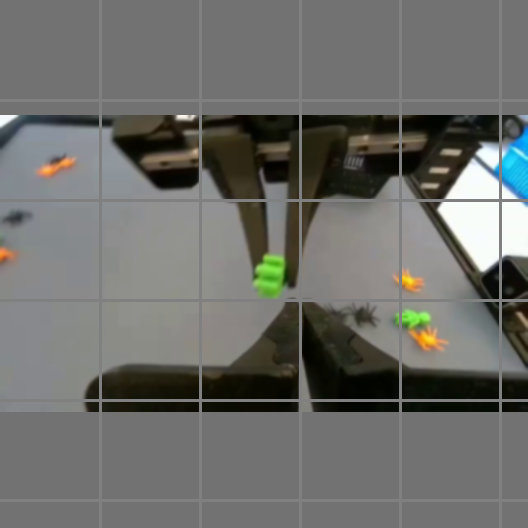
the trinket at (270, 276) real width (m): 0.015
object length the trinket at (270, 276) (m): 0.022
